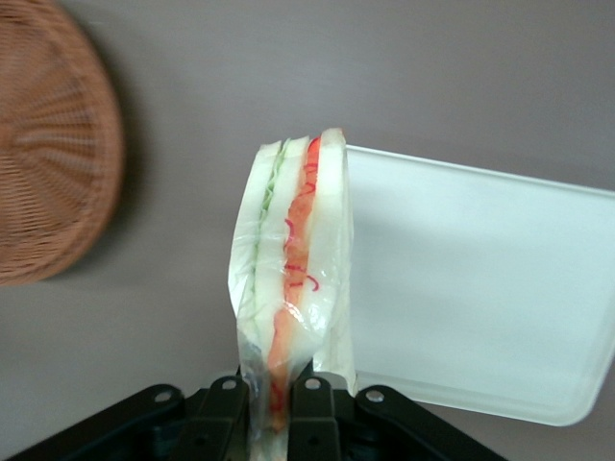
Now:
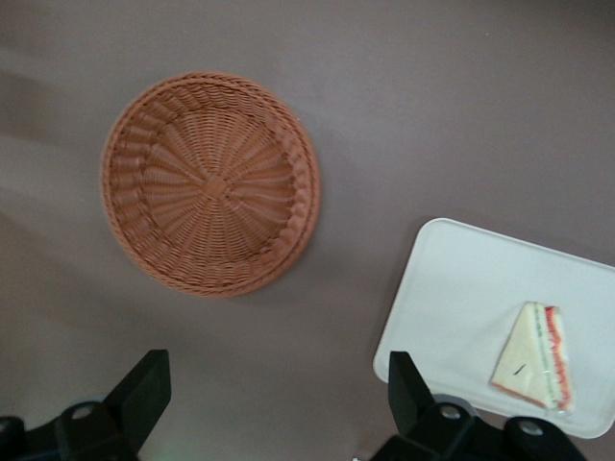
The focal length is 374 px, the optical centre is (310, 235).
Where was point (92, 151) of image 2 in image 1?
out of view
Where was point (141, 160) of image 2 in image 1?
out of view
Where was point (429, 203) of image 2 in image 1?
[296, 123]
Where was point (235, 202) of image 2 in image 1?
[29, 154]
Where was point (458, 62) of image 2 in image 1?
out of view
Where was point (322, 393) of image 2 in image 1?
hidden
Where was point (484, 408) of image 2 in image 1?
[417, 397]
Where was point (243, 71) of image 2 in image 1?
out of view
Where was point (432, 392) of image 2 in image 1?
[345, 382]
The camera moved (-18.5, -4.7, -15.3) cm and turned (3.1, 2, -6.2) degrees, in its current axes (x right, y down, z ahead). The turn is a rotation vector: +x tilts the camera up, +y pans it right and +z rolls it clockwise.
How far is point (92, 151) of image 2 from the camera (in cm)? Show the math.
Same point in image 1: out of view, so can't triangulate
Estimated depth ≈ 54.0 cm
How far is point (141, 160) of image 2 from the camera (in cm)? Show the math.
Same point in image 1: out of view, so can't triangulate
Estimated depth ≈ 51.8 cm
